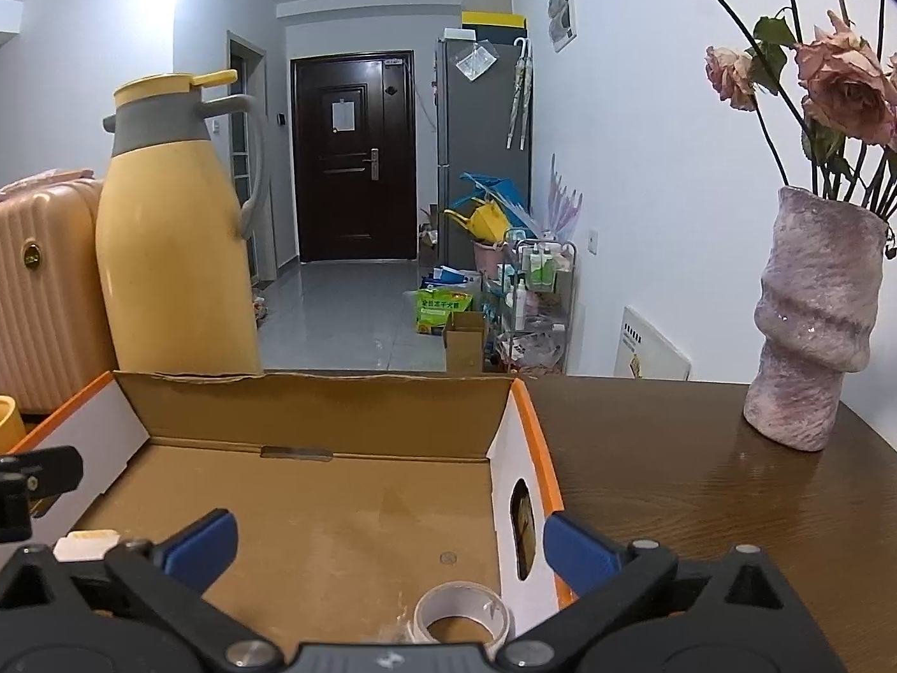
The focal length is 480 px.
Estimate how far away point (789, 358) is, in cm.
32.7
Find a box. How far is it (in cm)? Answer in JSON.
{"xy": [466, 329], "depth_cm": 205.5}
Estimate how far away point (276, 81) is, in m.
3.50
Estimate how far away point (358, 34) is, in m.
3.40
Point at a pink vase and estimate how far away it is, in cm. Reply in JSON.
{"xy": [799, 398], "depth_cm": 32.2}
